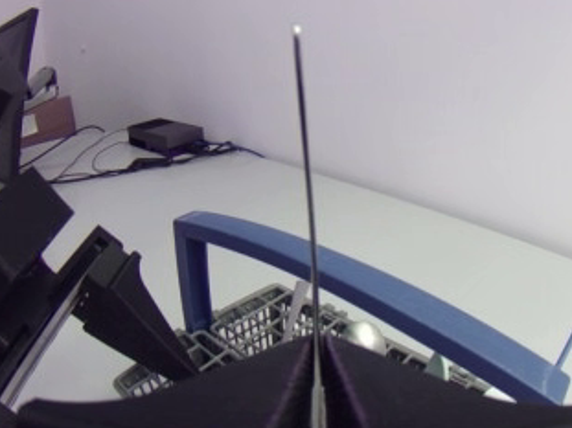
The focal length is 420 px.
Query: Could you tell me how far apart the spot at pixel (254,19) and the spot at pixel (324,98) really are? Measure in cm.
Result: About 26.2 centimeters apart.
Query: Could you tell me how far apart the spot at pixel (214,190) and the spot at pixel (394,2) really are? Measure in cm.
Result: About 48.9 centimeters apart.
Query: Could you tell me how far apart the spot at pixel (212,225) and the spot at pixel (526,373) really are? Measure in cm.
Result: About 16.1 centimeters apart.
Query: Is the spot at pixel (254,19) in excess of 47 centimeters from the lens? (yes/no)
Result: Yes
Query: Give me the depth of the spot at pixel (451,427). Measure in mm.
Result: I'd estimate 42 millimeters.
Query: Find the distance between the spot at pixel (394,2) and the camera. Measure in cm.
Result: 63.1 centimeters, roughly.
